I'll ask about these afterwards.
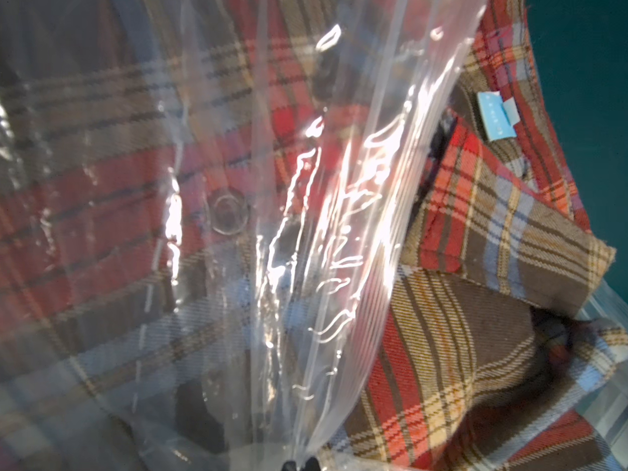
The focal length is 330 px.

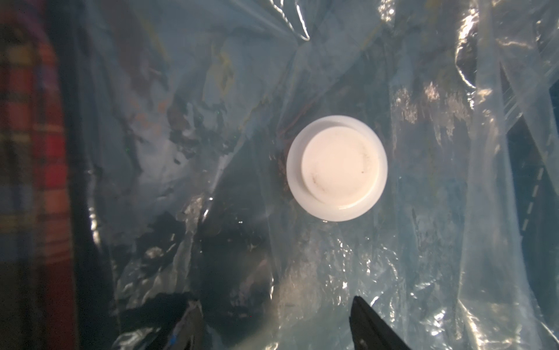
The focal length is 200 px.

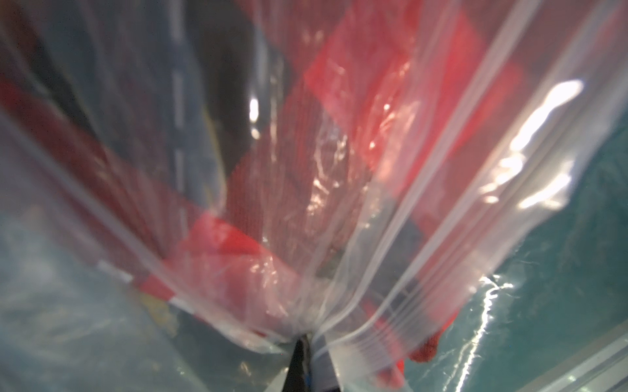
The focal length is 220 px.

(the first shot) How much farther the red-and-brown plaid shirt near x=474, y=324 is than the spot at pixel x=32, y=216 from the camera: 6 centimeters.
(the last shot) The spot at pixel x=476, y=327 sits 12 centimeters from the camera.
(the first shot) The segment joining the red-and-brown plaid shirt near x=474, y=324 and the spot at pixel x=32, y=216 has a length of 14 centimeters.
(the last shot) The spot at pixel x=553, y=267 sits 12 centimeters from the camera.
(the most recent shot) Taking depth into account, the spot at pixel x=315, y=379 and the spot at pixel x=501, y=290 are 11 centimeters apart.
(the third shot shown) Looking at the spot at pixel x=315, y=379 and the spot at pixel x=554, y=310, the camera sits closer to the spot at pixel x=315, y=379.
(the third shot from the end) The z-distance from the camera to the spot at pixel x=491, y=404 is 14 centimeters.
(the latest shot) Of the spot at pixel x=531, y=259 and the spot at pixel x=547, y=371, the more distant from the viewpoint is the spot at pixel x=547, y=371.
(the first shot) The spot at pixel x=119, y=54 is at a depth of 8 centimeters.
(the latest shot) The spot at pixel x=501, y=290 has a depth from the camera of 11 centimeters.
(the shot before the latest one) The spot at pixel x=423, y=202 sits 14 centimeters from the camera.
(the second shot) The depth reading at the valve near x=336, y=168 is 9 centimeters.
